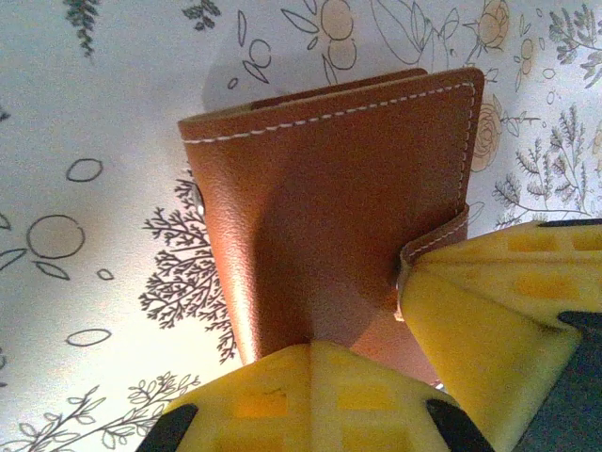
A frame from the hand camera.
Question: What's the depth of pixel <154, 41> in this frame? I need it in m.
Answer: Roughly 0.07 m from the viewpoint.

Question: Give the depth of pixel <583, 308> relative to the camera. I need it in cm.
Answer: The depth is 6 cm.

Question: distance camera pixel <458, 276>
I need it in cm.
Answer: Close to 8 cm.

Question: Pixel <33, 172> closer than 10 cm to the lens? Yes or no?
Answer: Yes

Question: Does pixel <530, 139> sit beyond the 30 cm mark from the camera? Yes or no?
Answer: No

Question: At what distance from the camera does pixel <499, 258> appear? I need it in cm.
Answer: 8 cm.

